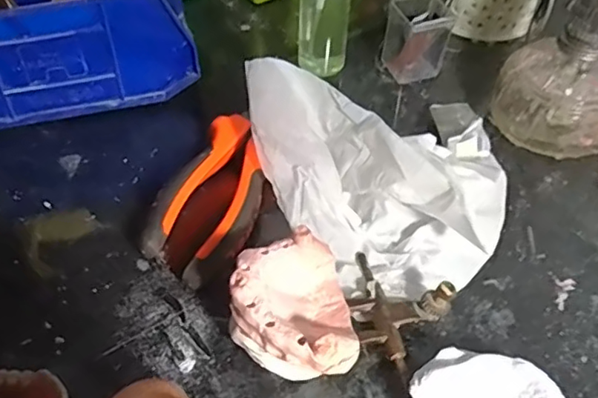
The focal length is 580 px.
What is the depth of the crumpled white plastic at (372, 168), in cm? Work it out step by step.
Endpoints: (263, 173), (505, 173)
Real size ≈ 13.7 cm
Size in the image = 505 − 263 = 242 px
Depth = focal length × real size / size in the image = 580 × 13.7 / 242 = 32.8 cm
